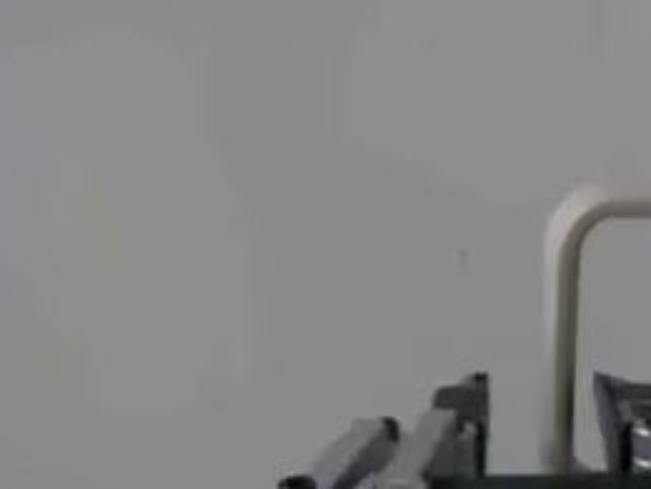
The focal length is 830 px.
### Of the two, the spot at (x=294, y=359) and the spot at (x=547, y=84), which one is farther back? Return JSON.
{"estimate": "spot at (x=294, y=359)"}

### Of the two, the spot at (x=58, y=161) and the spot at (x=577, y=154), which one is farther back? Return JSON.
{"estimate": "spot at (x=58, y=161)"}

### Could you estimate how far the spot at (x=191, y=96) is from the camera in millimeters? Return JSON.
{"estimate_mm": 553}

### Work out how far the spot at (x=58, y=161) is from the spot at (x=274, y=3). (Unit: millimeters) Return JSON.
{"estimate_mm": 179}

